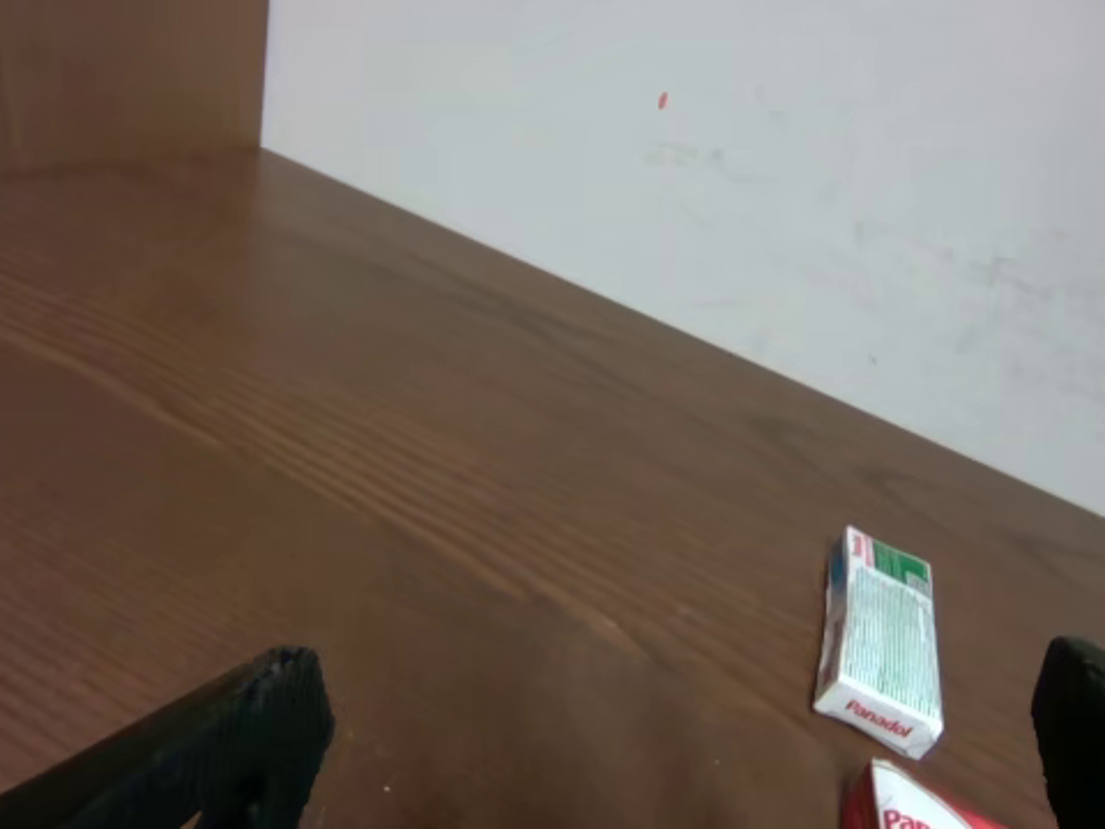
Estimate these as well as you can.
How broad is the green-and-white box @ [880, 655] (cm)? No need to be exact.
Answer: 5 centimeters.
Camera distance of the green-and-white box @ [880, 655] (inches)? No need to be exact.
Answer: 13 inches.
